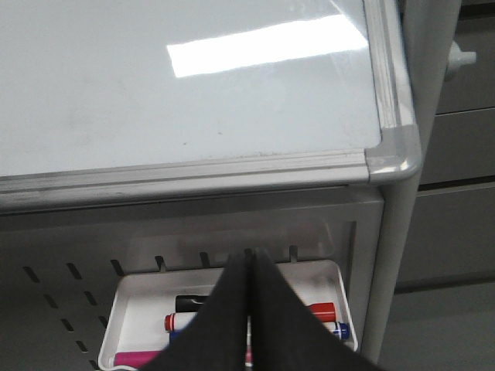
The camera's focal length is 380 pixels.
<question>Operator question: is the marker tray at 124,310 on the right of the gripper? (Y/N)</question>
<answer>N</answer>
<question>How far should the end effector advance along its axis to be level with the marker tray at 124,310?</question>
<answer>Estimated 18.6 cm.</answer>
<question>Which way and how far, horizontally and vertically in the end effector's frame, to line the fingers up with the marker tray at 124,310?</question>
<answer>The gripper should go 11.3 cm left and 16.5 cm down.</answer>
